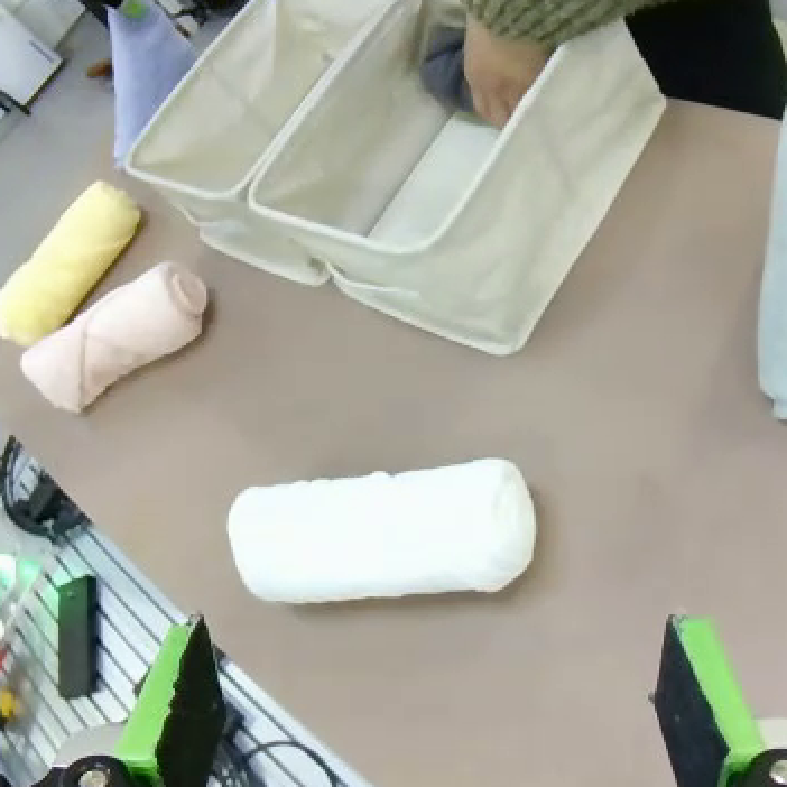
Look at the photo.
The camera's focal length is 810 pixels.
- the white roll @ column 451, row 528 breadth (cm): 8.1
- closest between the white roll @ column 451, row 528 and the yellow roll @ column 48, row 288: white roll
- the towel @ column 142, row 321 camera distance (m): 0.774
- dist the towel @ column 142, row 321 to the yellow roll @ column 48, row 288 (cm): 20.9
